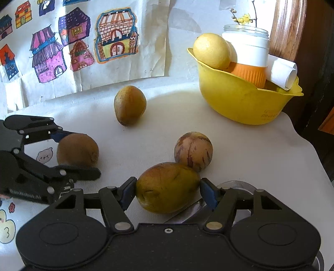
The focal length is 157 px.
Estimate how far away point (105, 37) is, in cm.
21.2
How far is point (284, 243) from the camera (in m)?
0.037
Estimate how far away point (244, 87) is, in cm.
17.4
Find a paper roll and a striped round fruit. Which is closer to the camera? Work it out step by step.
Paper roll: at (282, 73), depth ~ 19.1 cm
Striped round fruit: at (193, 151), depth ~ 16.7 cm
Compare the depths: 16.7 < 19.1
Closer: striped round fruit
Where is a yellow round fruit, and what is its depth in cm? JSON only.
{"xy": [212, 51], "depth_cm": 17.6}
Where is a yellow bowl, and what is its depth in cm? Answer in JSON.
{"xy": [240, 104], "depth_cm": 20.4}
